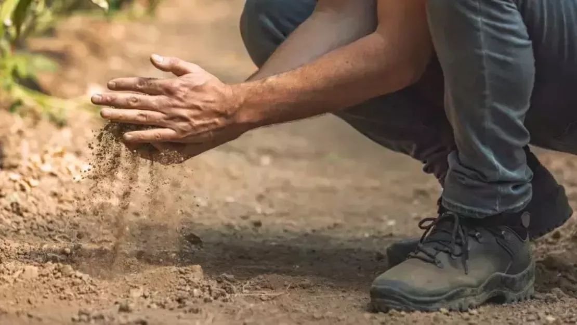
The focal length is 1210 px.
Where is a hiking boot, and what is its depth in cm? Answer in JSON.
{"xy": [539, 210], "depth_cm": 174.4}
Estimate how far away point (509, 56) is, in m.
1.546
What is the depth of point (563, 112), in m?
1.666
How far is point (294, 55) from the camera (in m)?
1.693
